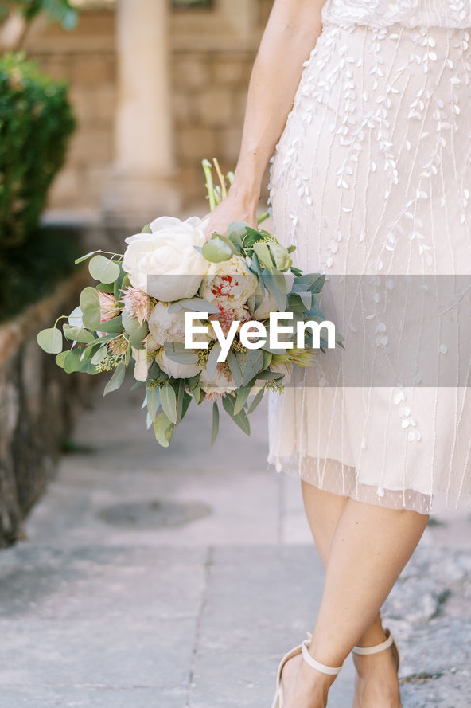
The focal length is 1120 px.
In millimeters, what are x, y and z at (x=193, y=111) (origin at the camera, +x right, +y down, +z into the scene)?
(-334, -1942, 8895)

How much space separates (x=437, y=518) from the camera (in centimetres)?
373

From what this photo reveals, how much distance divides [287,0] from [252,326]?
63 centimetres

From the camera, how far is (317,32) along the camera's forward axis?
6.60ft

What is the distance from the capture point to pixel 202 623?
2846mm

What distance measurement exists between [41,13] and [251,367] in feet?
14.3

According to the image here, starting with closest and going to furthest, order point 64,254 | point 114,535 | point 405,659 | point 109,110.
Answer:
1. point 405,659
2. point 114,535
3. point 64,254
4. point 109,110

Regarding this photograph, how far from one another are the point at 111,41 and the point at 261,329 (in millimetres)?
7493

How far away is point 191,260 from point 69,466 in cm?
293

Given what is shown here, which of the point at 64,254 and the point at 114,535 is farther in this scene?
the point at 64,254

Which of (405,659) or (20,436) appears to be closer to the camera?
(405,659)

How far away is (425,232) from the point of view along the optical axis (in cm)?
193

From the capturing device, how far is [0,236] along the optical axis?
13.2 feet

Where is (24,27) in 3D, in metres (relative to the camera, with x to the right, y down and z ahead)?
(-1.04, -1.61, 5.48)

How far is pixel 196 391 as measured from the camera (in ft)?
6.05

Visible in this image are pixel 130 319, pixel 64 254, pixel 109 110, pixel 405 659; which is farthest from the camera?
pixel 109 110

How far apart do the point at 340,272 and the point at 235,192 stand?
0.24 meters

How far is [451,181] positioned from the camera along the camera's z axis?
1929mm

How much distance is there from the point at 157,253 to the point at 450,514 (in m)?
2.30

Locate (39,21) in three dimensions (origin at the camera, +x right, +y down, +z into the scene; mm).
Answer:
(-994, -1682, 5634)

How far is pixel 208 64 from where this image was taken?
346 inches

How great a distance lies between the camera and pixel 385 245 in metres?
1.95

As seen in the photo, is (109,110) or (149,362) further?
(109,110)
